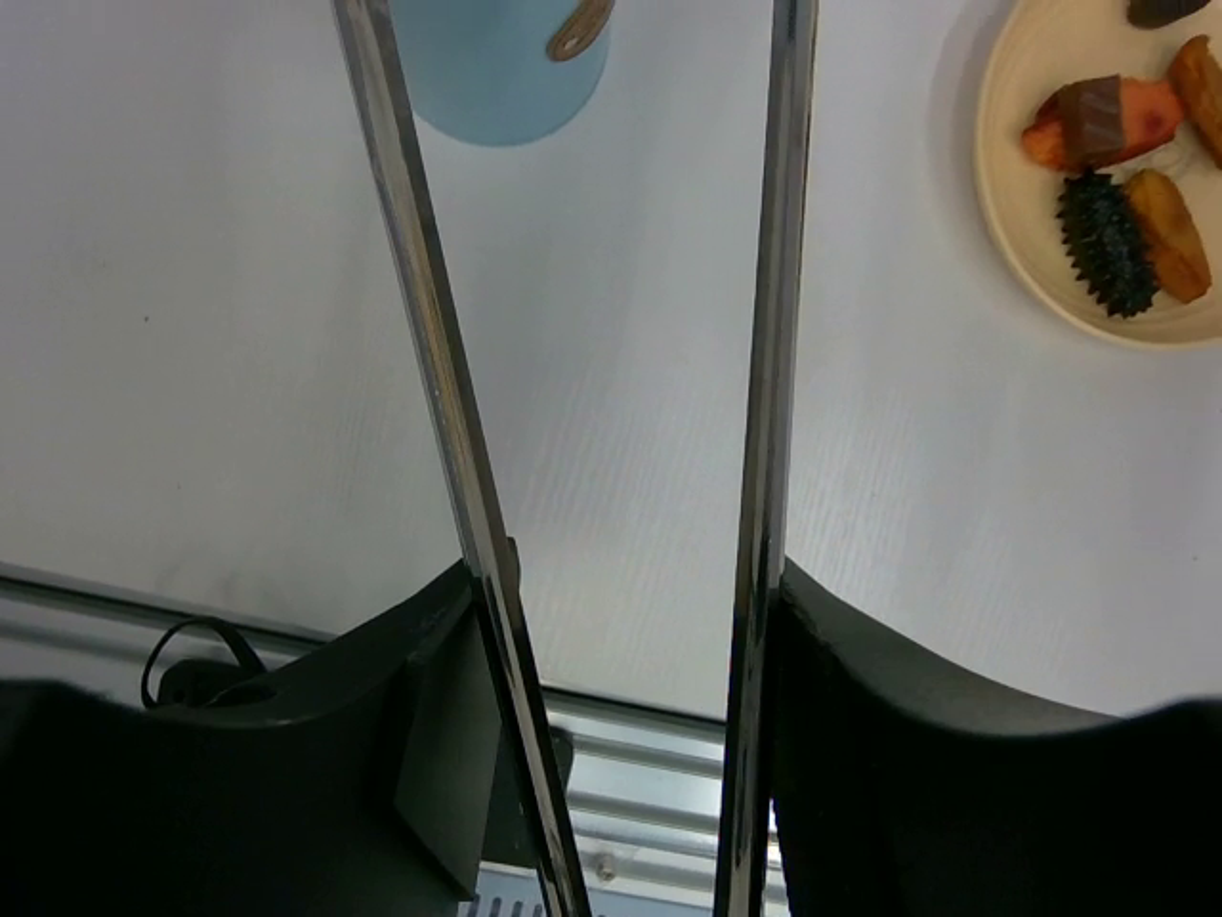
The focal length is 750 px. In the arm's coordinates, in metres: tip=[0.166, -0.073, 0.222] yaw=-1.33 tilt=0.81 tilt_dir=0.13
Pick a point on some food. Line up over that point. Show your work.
Food: pixel (1177, 253)
Going straight down, the gripper lands at: (584, 468)
Offset right in the picture ≈ 0.286 m
Offset up in the picture ≈ 0.102 m
Picture right, in the arm's axes = (cos(yaw), sin(yaw)) = (cos(-1.33), sin(-1.33)) = (0.238, -0.971)
Picture up, in the arm's axes = (-sin(yaw), cos(yaw)) = (0.971, 0.238)
Move = offset right · picture right + offset up · picture up = 0.286 · (0.238, -0.971) + 0.102 · (0.971, 0.238) = (0.167, -0.253) m
New position = tip + move = (0.166, -0.073) + (0.167, -0.253) = (0.333, -0.326) m
Distance to move = √(0.167² + (-0.253)²) = 0.303 m
Lined up before the move (within 0.02 m)? 0.303 ≥ 0.02, so no
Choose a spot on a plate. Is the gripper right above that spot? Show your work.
Plate: pixel (1054, 42)
Going straight down, the gripper lands at: (584, 468)
Offset right in the picture ≈ 0.228 m
Offset up in the picture ≈ 0.203 m
Picture right, in the arm's axes = (cos(yaw), sin(yaw)) = (cos(-1.33), sin(-1.33)) = (0.238, -0.971)
Picture up, in the arm's axes = (-sin(yaw), cos(yaw)) = (0.971, 0.238)
Move = offset right · picture right + offset up · picture up = 0.228 · (0.238, -0.971) + 0.203 · (0.971, 0.238) = (0.251, -0.173) m
New position = tip + move = (0.166, -0.073) + (0.251, -0.173) = (0.417, -0.246) m
Distance to move = √(0.251² + (-0.173)²) = 0.305 m
Lined up (within 0.02 m)? 0.305 ≥ 0.02, so no
